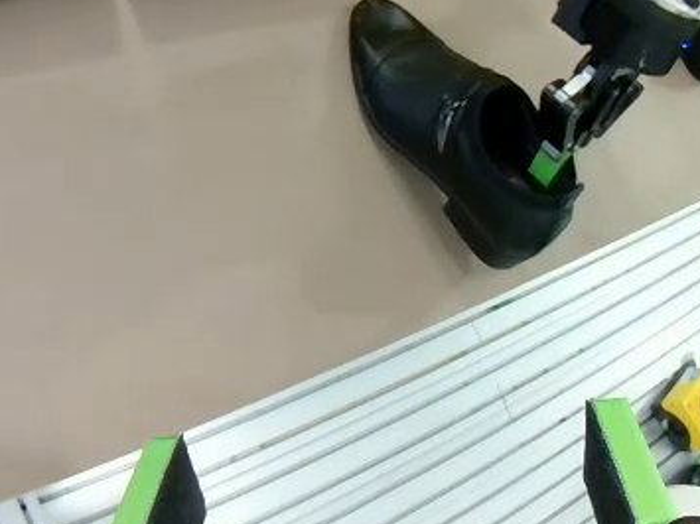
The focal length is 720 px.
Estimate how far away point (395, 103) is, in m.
0.571
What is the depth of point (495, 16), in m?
0.707
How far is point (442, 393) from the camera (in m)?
0.729
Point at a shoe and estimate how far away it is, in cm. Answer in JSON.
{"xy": [448, 113], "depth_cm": 54.1}
